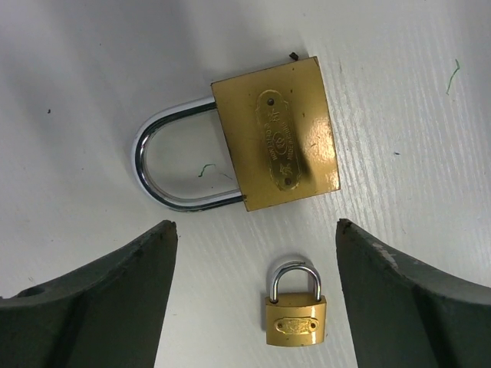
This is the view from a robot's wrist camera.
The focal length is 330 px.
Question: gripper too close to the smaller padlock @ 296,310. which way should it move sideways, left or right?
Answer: left

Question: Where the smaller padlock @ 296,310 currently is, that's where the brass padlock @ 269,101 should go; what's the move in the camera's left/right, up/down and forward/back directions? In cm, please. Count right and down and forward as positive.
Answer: (1.7, 11.3, 4.6)

